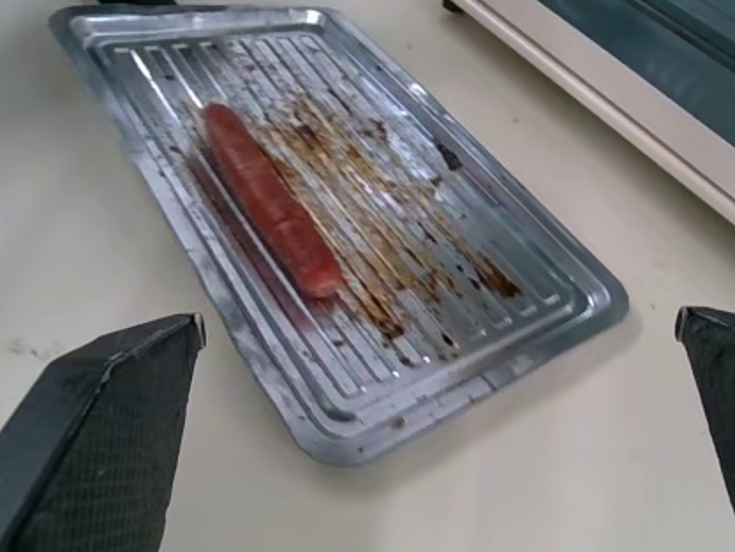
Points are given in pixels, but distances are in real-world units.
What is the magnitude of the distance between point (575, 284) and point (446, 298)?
5.6 centimetres

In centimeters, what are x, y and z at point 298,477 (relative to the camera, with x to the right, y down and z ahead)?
(-2.0, 6.0, 21.1)

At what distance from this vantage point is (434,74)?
402mm

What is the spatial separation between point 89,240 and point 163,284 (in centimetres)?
3.8

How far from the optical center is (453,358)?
24.8 cm

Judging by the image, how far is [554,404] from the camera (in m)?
0.240

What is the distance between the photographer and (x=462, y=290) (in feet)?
0.890

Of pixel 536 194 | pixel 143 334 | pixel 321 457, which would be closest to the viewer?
pixel 143 334

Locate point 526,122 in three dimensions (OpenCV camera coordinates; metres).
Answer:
(0.088, -0.085, 0.381)

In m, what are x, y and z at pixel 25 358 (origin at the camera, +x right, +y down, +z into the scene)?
(-0.112, 0.027, 0.234)

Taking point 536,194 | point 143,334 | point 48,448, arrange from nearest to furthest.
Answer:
point 48,448, point 143,334, point 536,194

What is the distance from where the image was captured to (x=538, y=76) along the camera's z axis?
0.416 meters

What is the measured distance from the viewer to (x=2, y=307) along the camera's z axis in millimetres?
248

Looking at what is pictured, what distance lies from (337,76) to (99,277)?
0.171 m

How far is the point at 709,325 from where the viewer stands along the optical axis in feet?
0.309

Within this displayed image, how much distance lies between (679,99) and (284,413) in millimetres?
232

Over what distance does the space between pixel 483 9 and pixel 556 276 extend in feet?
0.599

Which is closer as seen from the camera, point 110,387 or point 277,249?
point 110,387

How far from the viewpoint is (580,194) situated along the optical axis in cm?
33.8

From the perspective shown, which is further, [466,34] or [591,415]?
[466,34]

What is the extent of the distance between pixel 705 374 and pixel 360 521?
0.134 meters

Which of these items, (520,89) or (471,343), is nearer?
(471,343)

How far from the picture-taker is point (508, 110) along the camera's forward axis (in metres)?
0.388
